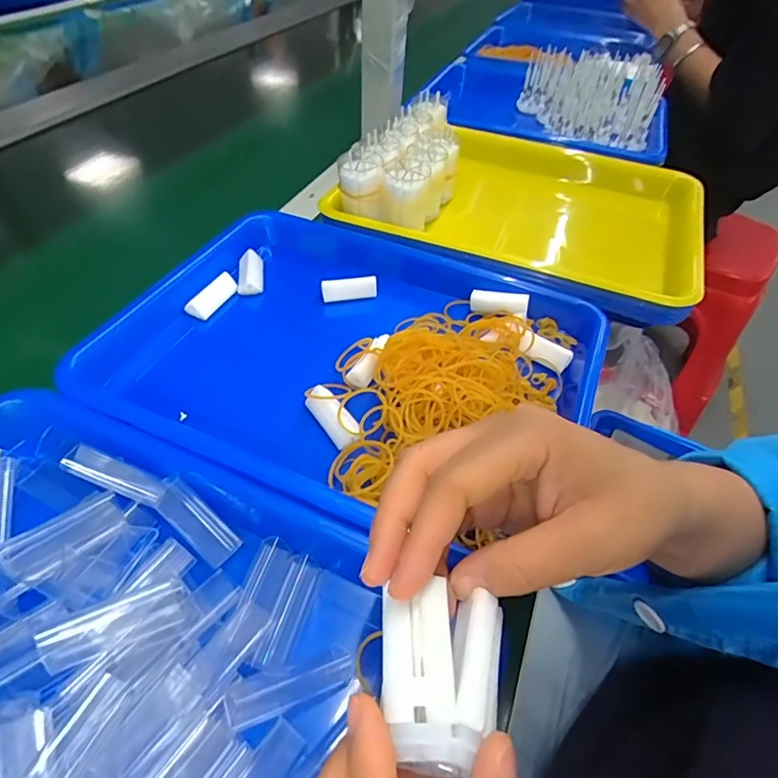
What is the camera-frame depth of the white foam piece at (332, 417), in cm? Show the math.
Edge pixels: (311, 387), (352, 442)
Actual span across the view ≈ 4.5 cm
Span in the image = sqrt((352 - 311)^2 + (442 - 387)^2) = 69 px
Focal length ≈ 480 px
Distance = focal length * actual span / span in the image = 480 * 4.5 / 69 = 31.3 cm
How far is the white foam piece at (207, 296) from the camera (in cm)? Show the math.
Edge pixels: (191, 316), (232, 277)
Actual span across the view ≈ 4.6 cm
Span in the image = sqrt((232 - 191)^2 + (316 - 277)^2) = 57 px
Distance = focal length * actual span / span in the image = 480 * 4.6 / 57 = 38.7 cm
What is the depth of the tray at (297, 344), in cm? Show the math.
Edge pixels: (163, 279), (587, 419)
Actual span across the view ≈ 32.7 cm
Span in the image = sqrt((587 - 163)^2 + (419 - 279)^2) = 447 px
Distance = focal length * actual span / span in the image = 480 * 32.7 / 447 = 35.1 cm
